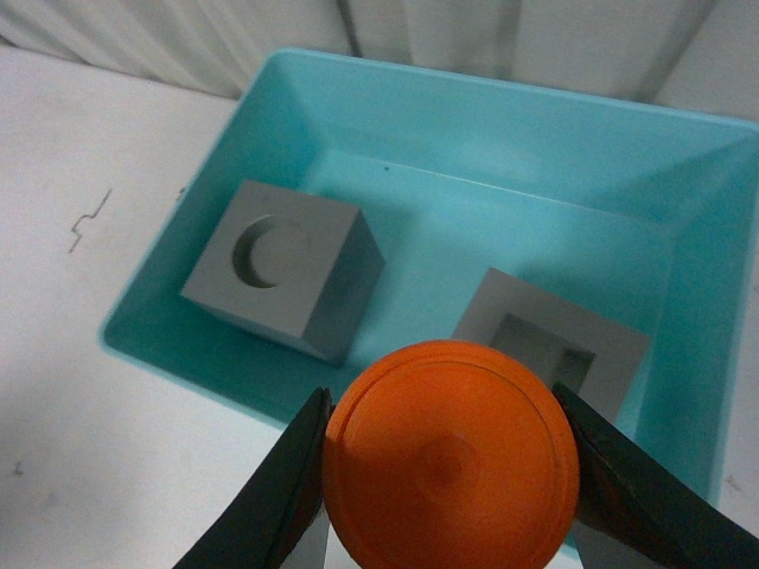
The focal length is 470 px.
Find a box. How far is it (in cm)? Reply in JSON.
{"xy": [132, 326], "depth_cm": 28.5}
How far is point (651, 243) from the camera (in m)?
0.334
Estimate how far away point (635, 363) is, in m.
0.231
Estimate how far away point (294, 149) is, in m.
0.389
